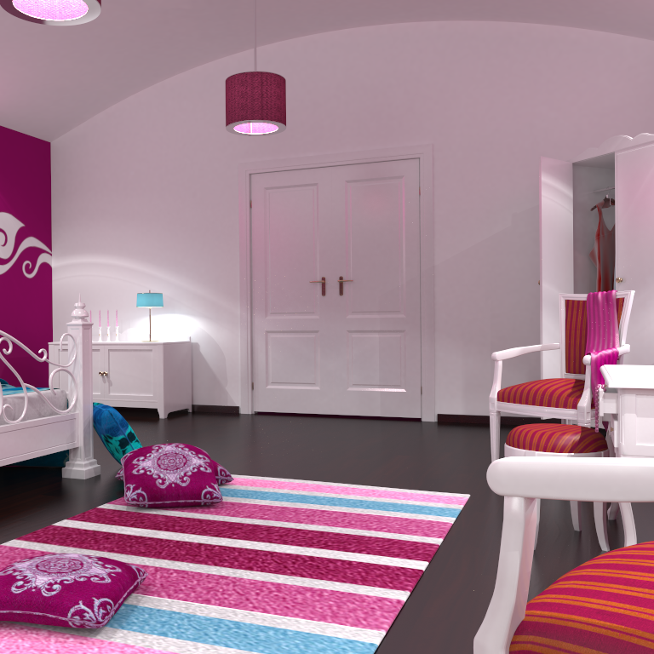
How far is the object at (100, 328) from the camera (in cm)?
661.5
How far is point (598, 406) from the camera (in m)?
2.257
